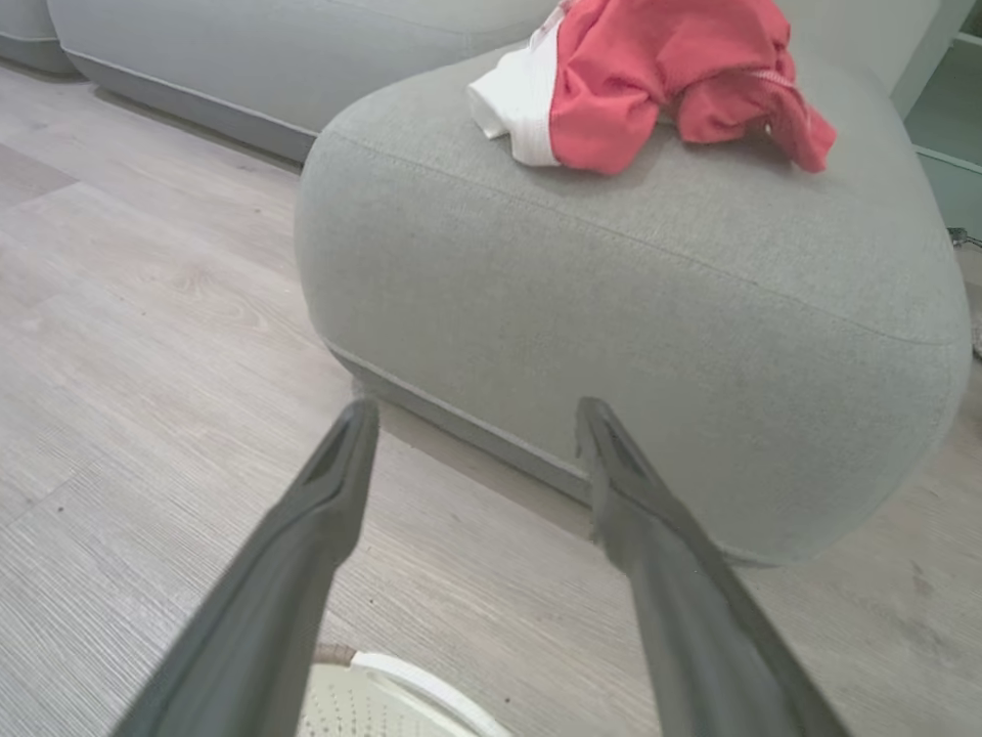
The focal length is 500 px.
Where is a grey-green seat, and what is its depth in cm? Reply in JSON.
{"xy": [658, 286], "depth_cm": 35.6}
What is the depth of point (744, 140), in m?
0.405
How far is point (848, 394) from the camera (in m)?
0.333
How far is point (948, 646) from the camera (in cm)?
51.8
